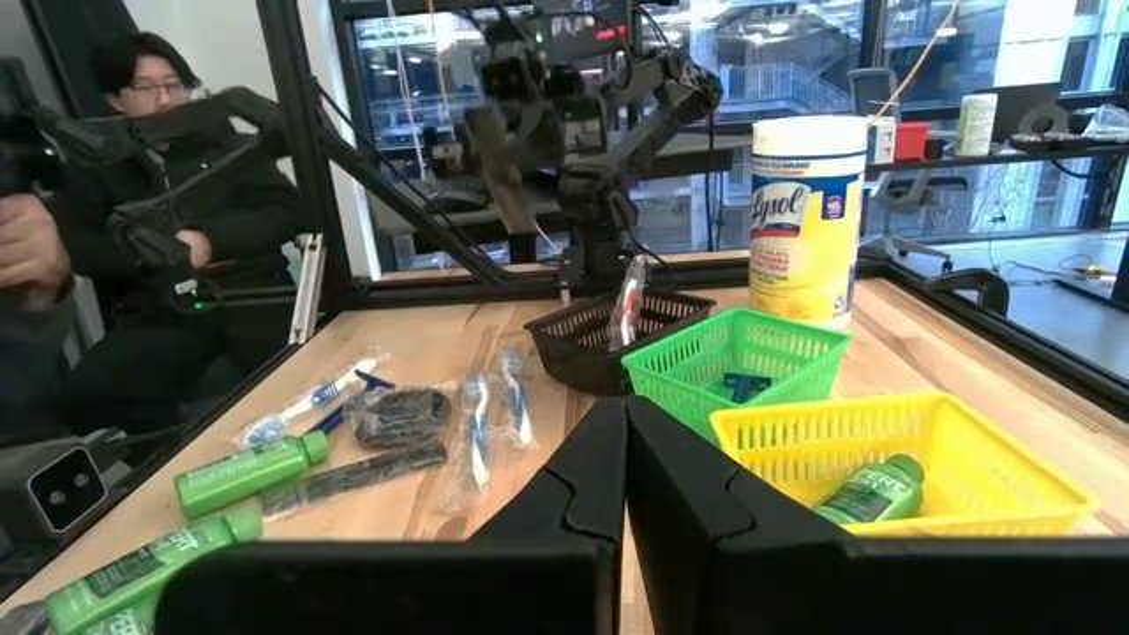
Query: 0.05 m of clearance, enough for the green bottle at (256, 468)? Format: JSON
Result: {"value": true}
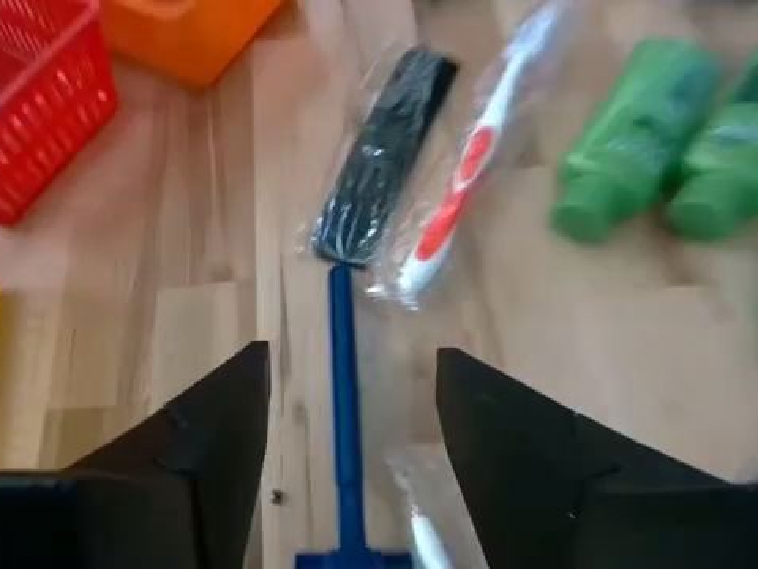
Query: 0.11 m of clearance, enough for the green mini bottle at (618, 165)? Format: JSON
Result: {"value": true}
